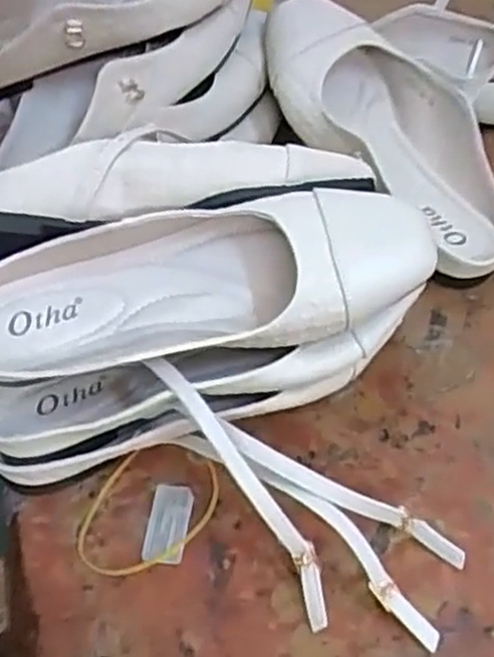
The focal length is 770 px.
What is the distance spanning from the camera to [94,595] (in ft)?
1.198

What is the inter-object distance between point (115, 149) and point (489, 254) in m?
0.221

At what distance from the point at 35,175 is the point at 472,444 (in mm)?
268

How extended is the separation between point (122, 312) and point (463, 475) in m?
0.190

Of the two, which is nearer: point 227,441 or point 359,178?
point 227,441

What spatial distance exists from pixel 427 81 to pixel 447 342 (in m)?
0.175

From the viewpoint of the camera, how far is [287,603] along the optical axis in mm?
355

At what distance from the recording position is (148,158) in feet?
1.333

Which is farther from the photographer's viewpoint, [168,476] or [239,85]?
[239,85]

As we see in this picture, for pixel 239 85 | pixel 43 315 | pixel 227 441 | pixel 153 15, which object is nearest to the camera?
pixel 227 441

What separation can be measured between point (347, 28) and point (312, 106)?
0.064 m

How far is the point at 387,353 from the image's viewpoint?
427mm

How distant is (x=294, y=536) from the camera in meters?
0.347

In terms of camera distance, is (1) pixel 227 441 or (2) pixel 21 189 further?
(2) pixel 21 189

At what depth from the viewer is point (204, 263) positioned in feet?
1.286

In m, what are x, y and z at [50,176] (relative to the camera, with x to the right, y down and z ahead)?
(-0.103, -0.080, 0.403)

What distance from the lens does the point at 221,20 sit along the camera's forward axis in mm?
484

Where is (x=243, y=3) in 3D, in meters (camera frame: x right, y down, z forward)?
(-0.002, -0.206, 0.484)

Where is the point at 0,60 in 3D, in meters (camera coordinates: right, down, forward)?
(-0.151, -0.165, 0.474)

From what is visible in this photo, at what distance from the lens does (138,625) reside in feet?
1.169

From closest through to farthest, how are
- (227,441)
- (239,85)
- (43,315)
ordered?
1. (227,441)
2. (43,315)
3. (239,85)

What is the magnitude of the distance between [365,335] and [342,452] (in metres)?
0.068

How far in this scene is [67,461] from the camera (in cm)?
37.6
